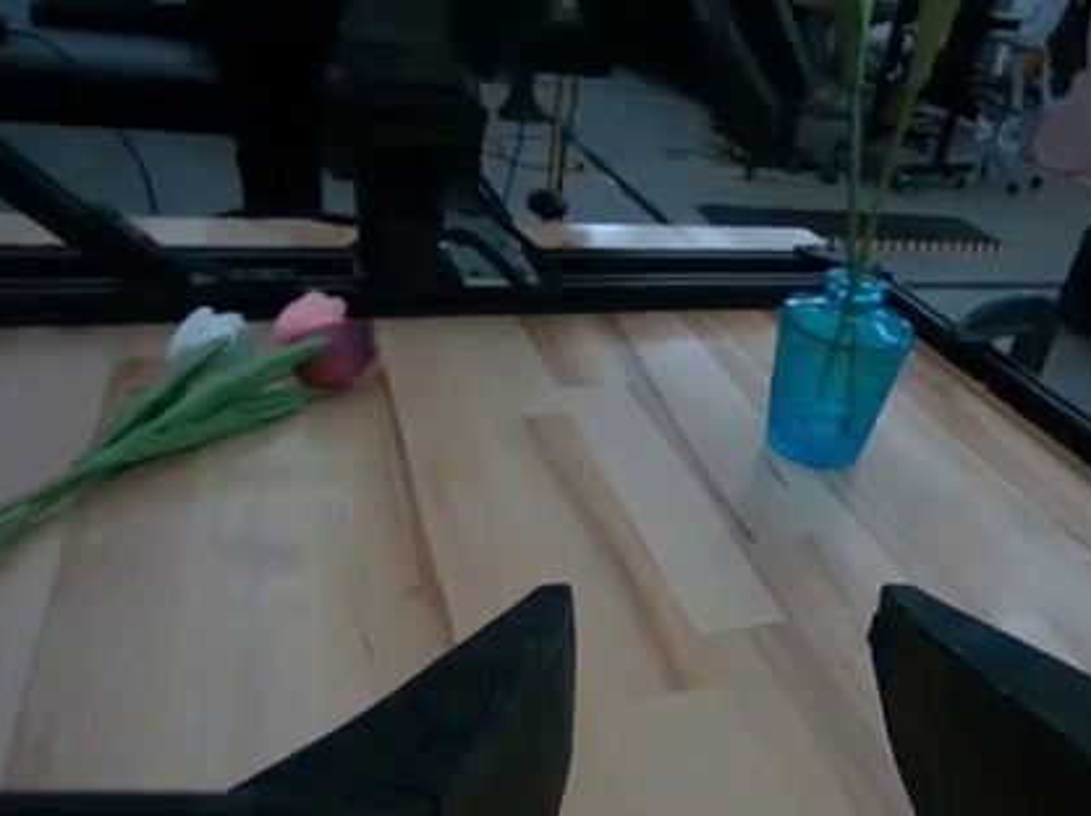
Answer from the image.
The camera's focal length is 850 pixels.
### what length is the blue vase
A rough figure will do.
around 0.10 m

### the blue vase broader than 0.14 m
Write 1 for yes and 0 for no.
0

